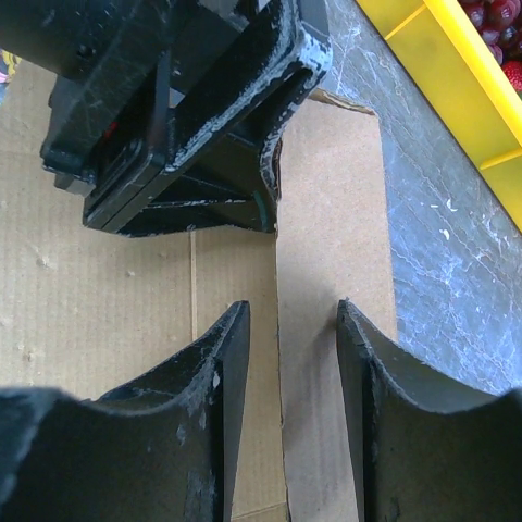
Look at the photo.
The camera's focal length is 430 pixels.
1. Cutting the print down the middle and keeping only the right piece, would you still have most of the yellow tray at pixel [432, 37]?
yes
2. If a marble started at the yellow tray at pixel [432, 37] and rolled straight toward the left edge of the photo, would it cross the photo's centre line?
yes
